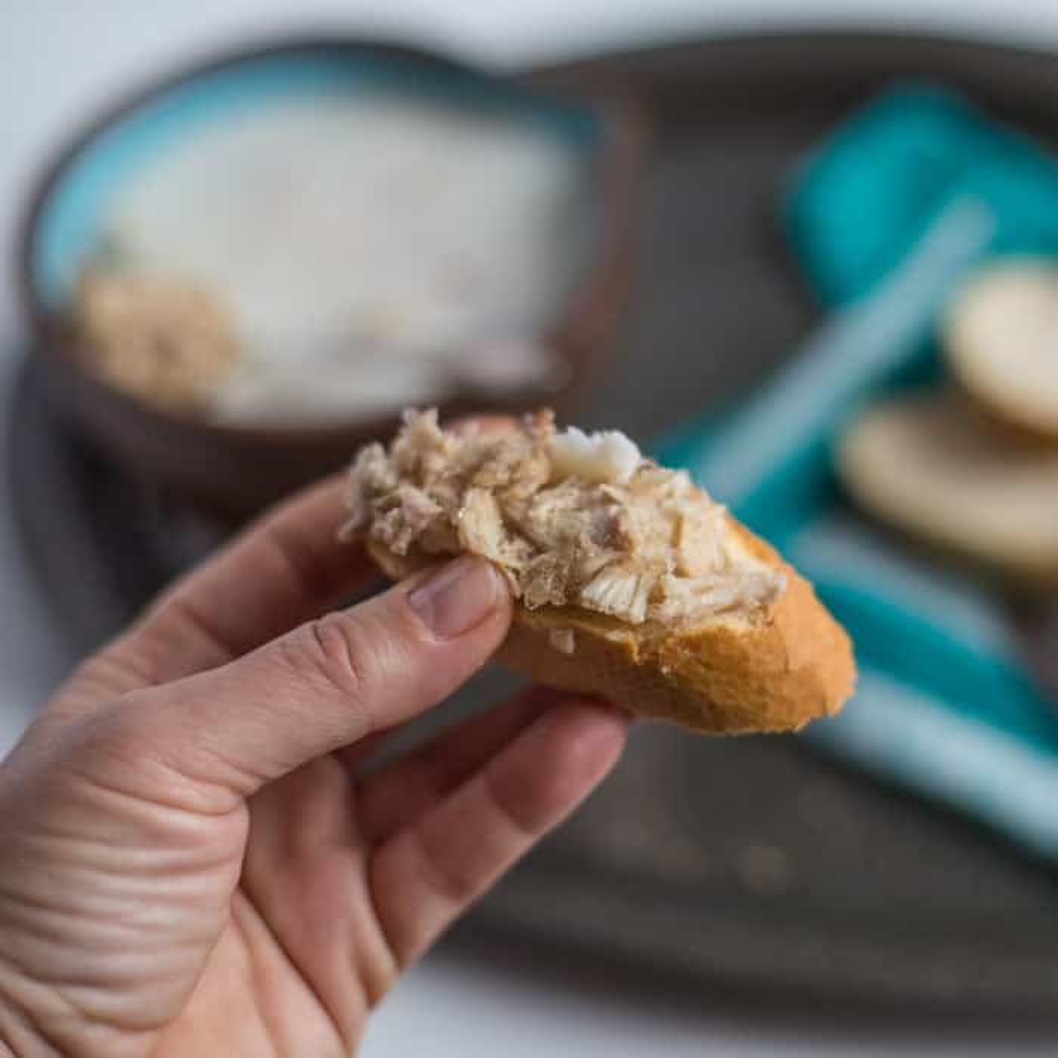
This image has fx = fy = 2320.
For the log: distance between the point at (61, 898) and the slice of bread near (640, 641)?
Answer: ~3 inches
Could you estimate how far the slice of bread near (640, 641) is from the camera?
Answer: ~13 inches
how far is the point at (559, 389) from the point at (102, 904) in real life
Answer: ~7 inches
Along the viewing direction, how far away is the point at (559, 389)?
Answer: ~19 inches
The point at (76, 909) is how far from the camera?
Answer: ~12 inches
